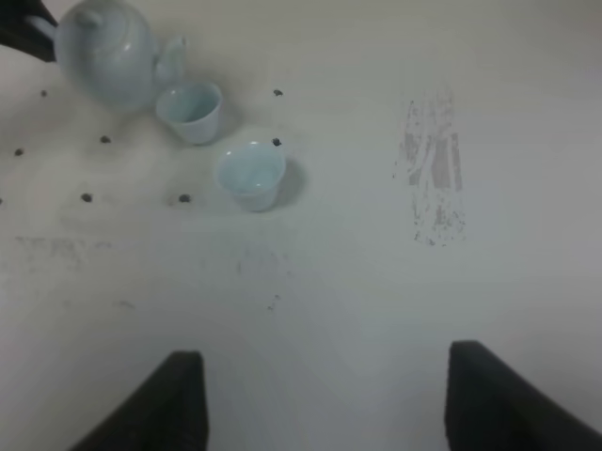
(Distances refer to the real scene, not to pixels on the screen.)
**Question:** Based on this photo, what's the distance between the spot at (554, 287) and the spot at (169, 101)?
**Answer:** 0.35 metres

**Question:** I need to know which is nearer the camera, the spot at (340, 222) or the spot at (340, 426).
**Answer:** the spot at (340, 426)

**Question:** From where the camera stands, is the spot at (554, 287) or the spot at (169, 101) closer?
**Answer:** the spot at (554, 287)

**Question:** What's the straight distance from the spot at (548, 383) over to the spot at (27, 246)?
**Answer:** 0.46 metres

